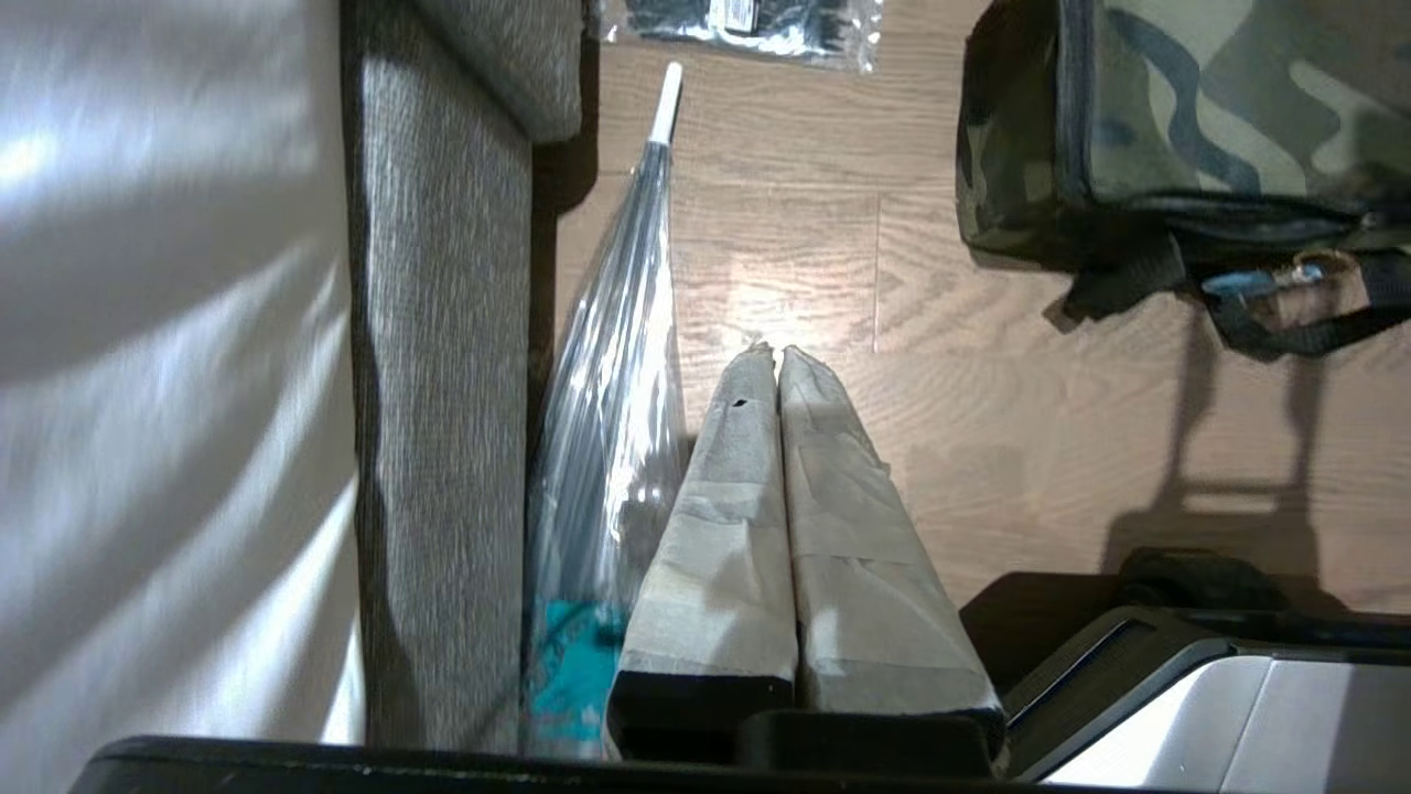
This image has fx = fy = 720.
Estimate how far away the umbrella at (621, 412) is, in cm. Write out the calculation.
Physical span ≈ 10.7 cm
Endpoints: (547, 398), (684, 424)
Apparent span = √((684 − 547)² + (424 − 398)²) = 139 px
Depth = focal length × physical span ÷ apparent span = 720 × 10.7 ÷ 139 = 55.4 cm
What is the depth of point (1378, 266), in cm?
45.6
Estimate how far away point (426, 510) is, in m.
0.316
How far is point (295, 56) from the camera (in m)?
0.227
